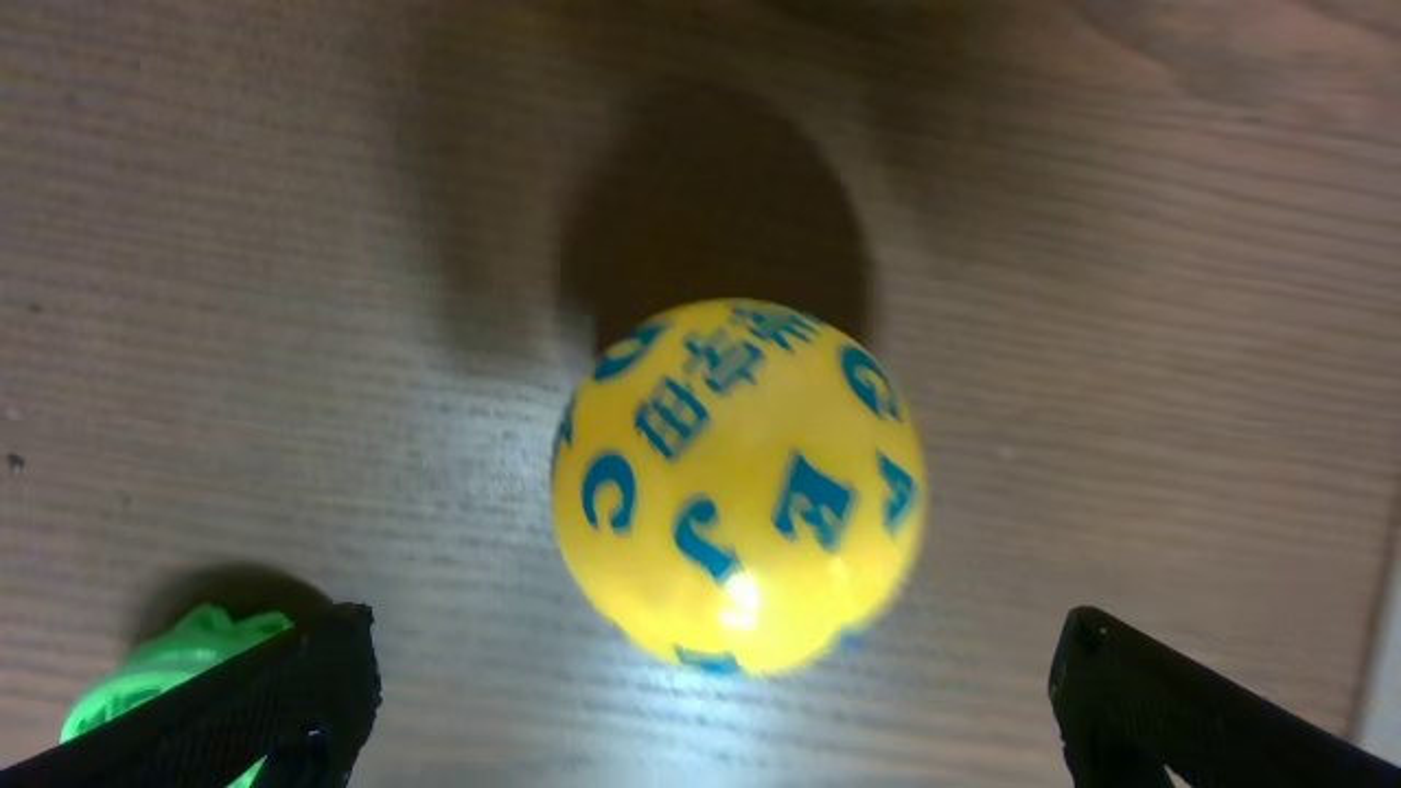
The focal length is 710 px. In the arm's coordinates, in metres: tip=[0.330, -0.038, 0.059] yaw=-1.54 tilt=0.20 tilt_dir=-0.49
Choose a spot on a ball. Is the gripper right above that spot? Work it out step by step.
Ball: pixel (736, 467)
Going straight down, the gripper lands at: (694, 618)
Gap right in the picture ≈ 0.006 m
Gap up in the picture ≈ 0.022 m
Picture right, in the arm's axes = (cos(yaw), sin(yaw)) = (cos(-1.54), sin(-1.54)) = (0.031, -1.000)
Picture up, in the arm's axes = (-sin(yaw), cos(yaw)) = (1.000, 0.031)
Move = gap right × picture right + gap up × picture up = 0.006 × (0.031, -1.000) + 0.022 × (1.000, 0.031) = (0.022, -0.005) m
New position = tip + move = (0.330, -0.038) + (0.022, -0.005) = (0.352, -0.043) m
Length of the move = √(0.022² + (-0.005)²) = 0.023 m
Lined up (within 0.02 m)? 0.023 ≥ 0.02, so no
